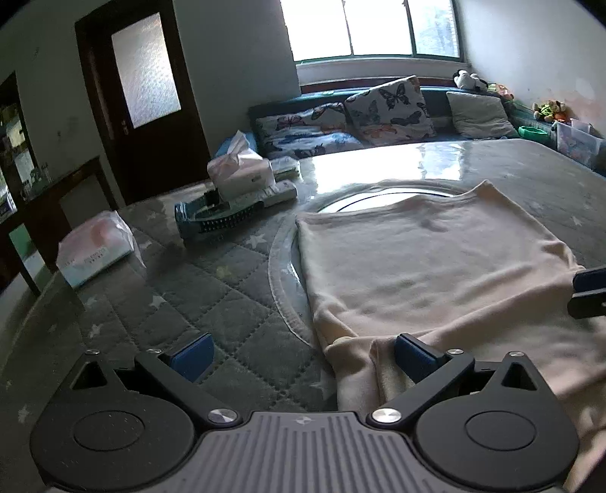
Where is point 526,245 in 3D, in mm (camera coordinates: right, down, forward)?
(238, -23, 233)

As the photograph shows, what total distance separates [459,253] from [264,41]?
214.2 centimetres

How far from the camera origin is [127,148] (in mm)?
1965

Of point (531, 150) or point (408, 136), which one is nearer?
point (531, 150)

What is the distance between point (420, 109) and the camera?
1.722 metres

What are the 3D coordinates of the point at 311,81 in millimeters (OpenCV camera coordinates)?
(55, -1727, 2216)

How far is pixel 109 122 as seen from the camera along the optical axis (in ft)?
5.647

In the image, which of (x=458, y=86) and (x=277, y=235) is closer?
(x=277, y=235)

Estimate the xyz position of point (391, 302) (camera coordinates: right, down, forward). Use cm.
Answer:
(6.9, 2.9, 21.5)

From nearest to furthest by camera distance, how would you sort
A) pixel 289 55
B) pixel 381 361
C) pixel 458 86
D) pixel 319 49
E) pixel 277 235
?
pixel 381 361 → pixel 277 235 → pixel 289 55 → pixel 458 86 → pixel 319 49

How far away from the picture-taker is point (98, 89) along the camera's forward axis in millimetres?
1485

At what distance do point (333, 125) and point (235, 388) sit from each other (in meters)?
1.902

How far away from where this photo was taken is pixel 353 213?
33.1 centimetres

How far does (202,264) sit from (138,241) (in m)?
0.177

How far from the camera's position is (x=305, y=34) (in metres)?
2.063

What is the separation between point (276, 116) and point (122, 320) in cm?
182.7

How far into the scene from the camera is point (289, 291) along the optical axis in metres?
0.248

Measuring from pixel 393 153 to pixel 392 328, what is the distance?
0.432 m

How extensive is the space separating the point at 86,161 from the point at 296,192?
242.0 centimetres

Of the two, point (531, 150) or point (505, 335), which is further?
point (531, 150)

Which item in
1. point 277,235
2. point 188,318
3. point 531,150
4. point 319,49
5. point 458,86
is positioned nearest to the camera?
point 188,318

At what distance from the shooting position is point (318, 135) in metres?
1.686

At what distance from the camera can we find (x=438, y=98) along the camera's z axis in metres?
1.776
